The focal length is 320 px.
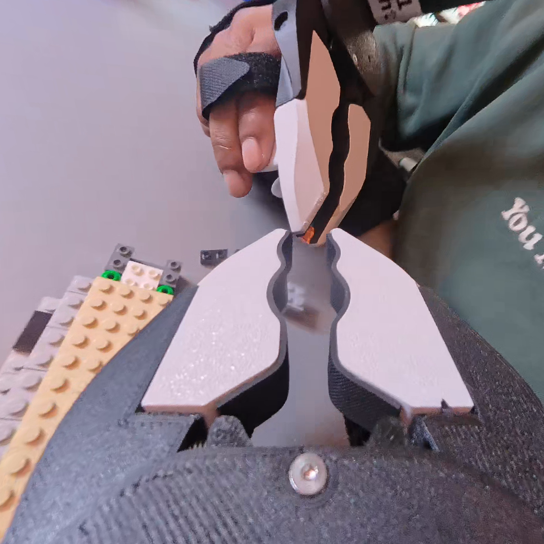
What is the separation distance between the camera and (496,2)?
9.82 inches

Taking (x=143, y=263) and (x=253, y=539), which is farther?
(x=143, y=263)

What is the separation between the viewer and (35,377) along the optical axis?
0.126 meters

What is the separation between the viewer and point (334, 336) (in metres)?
0.079

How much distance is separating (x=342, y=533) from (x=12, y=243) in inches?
7.11

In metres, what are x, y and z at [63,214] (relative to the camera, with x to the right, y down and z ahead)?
(-0.106, -0.031, 0.180)

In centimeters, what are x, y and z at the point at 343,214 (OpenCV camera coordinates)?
(3.7, -3.0, 15.6)

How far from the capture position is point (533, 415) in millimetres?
58

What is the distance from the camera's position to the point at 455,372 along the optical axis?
67mm

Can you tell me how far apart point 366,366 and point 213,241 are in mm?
157

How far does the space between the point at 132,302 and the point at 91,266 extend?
0.039 metres

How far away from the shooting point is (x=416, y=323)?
0.079 meters

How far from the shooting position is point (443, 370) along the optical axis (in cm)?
6.8

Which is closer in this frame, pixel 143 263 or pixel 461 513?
pixel 461 513

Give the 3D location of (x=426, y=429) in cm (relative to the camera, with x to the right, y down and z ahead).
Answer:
(3.0, 2.9, 5.9)

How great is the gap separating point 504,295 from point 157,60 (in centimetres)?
33.8

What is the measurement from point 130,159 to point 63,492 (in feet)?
0.662

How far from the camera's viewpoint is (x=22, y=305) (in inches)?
5.98

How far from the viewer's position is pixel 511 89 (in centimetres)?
22.7

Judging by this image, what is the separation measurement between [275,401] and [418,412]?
32mm
